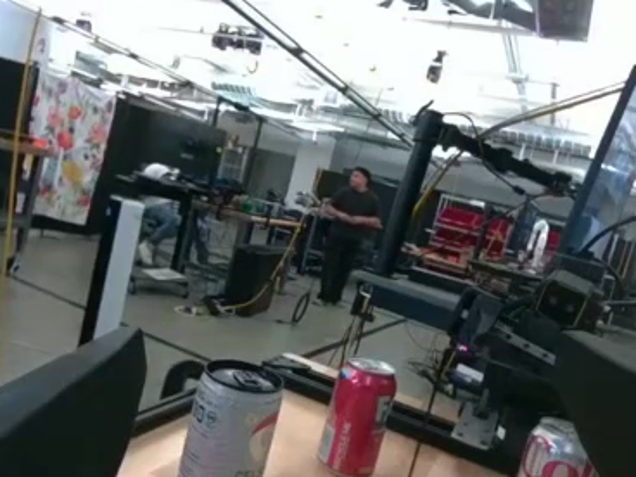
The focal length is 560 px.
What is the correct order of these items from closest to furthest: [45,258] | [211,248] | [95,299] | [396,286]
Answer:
1. [396,286]
2. [95,299]
3. [45,258]
4. [211,248]

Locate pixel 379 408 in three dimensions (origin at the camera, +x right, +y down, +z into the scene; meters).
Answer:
(0.065, 0.182, 0.593)

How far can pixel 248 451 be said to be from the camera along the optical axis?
13.91 inches

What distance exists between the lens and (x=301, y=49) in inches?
198.49

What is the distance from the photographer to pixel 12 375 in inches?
90.03

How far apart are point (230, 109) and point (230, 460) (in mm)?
5122

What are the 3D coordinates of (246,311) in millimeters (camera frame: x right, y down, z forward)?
(-555, 566, 4283)

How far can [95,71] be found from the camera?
5004 millimetres

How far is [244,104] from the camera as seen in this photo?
5222 millimetres

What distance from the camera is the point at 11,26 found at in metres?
4.618

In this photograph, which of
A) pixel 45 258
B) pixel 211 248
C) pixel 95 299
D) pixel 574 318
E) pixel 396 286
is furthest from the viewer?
pixel 211 248

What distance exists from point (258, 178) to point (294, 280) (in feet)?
3.362

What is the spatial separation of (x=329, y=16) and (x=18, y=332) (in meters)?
3.708

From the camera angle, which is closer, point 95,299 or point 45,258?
point 95,299

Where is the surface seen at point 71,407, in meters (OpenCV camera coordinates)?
(-0.034, 0.023, 0.076)

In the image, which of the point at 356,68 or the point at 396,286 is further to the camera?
the point at 356,68

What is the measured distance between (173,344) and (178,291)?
132.1cm

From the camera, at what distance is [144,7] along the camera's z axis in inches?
196.28

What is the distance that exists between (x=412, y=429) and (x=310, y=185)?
4602 millimetres

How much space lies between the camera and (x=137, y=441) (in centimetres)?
56.3

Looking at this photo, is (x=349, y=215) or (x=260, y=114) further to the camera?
(x=260, y=114)

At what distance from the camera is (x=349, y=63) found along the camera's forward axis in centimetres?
520.2

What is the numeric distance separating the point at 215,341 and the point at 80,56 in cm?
312.9
